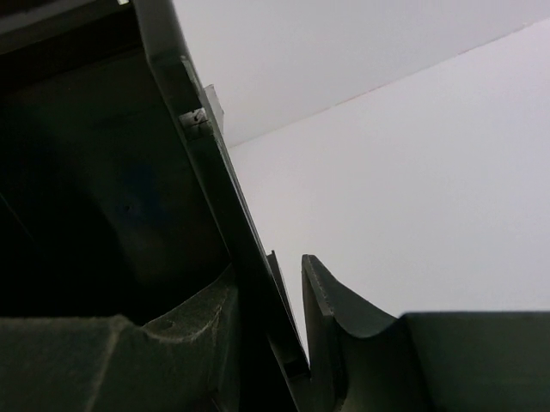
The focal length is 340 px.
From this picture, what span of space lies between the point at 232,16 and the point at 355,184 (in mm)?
323

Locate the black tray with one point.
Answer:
(112,197)

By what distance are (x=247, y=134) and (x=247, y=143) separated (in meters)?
0.043

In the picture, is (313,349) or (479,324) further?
(313,349)

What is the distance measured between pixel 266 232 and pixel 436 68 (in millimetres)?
431

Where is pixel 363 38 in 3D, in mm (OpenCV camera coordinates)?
(137, -289, 559)

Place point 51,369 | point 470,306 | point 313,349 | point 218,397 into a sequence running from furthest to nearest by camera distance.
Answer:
point 470,306
point 313,349
point 218,397
point 51,369

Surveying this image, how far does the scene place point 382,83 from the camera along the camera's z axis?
0.677 metres

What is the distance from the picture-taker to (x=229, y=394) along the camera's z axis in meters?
0.083

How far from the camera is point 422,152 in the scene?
1.865 feet

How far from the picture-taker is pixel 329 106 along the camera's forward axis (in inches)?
27.06

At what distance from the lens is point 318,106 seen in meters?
0.695

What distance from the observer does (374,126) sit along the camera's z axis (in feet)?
2.013

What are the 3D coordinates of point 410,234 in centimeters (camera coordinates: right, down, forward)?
(20.2, 3.7, 53.0)

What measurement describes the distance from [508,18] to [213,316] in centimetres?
73.4

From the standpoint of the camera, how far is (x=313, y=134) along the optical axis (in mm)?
645

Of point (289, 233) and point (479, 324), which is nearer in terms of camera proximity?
point (479, 324)

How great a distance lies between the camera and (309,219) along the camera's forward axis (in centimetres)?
58.9
